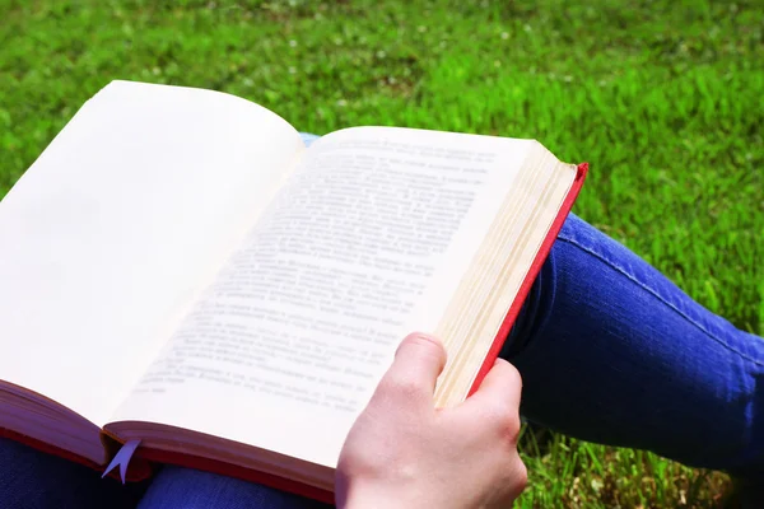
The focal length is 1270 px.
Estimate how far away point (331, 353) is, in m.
0.55
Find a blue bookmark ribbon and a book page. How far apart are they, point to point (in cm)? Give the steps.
Blue bookmark ribbon: pixel (122, 458), depth ~ 56.5 cm
Book page: pixel (327, 288), depth ~ 57.5 cm
Gap in the image plane ~ 11.8 cm
Depth gap = 57.5 - 56.5 = 1.0 cm
Distance = sqrt(gap in the image plane**2 + depth gap**2) = sqrt(11.8**2 + 1.0**2) = 11.8 cm
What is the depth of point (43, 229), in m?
0.64
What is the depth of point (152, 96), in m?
0.71
